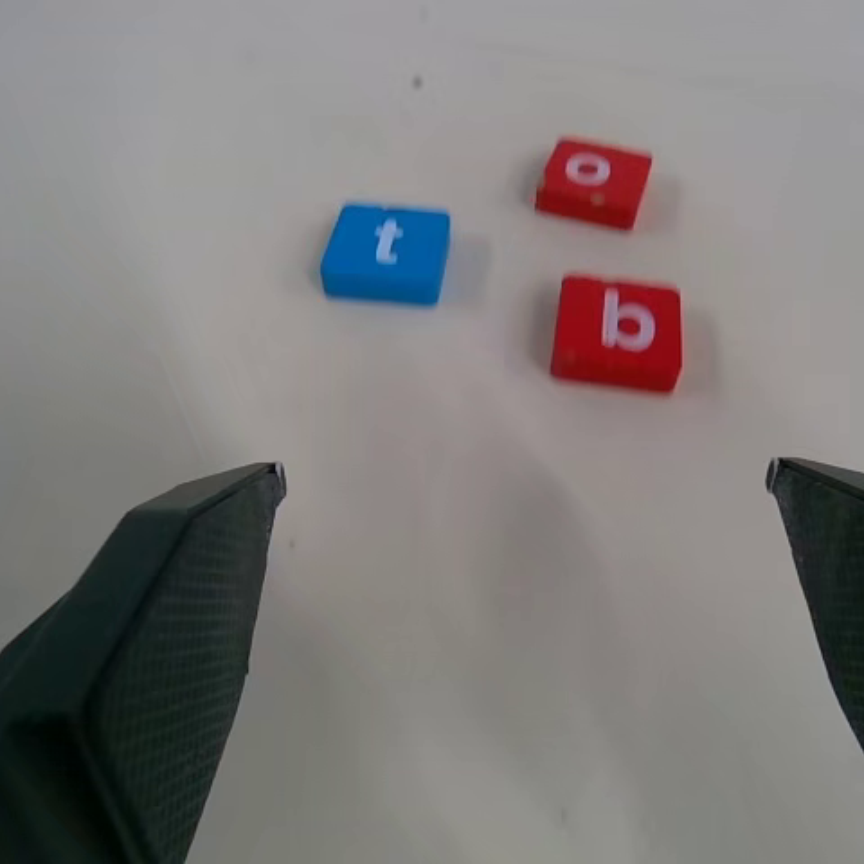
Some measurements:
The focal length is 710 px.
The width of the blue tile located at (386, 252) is 33 millimetres.
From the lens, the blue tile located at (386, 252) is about 190 millimetres away.
